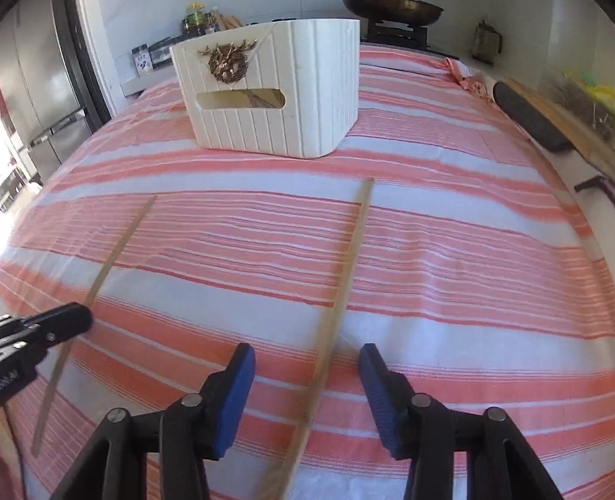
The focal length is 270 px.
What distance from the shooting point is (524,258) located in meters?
0.14

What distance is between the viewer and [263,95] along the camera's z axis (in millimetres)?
188

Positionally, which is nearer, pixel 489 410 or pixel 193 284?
pixel 489 410

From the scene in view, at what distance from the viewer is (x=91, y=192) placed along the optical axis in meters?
0.24

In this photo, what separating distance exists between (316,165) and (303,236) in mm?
78

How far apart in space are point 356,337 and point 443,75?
597 millimetres

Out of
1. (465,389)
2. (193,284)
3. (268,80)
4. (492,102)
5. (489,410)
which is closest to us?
(489,410)

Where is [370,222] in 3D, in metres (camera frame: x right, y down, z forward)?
(0.041, -0.018, 0.171)

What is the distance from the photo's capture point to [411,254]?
0.15 m

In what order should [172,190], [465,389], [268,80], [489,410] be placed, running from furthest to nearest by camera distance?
[172,190] → [268,80] → [465,389] → [489,410]

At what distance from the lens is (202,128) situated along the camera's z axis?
0.775ft

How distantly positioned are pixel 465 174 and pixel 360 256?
0.478 feet

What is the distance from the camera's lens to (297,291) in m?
0.14

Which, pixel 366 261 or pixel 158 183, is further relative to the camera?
pixel 158 183

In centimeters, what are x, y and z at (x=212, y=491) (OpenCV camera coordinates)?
(-4.3, 10.6, 7.5)

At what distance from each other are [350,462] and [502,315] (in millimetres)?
117

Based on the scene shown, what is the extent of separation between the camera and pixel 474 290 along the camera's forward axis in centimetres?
13.4

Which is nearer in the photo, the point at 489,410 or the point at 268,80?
the point at 489,410

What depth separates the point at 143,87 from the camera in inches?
23.31

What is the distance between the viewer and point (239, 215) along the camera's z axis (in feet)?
0.59

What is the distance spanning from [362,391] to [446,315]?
0.06 metres

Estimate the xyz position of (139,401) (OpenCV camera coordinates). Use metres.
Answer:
(-0.089, 0.077, 0.102)

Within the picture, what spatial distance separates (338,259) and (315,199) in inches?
2.14
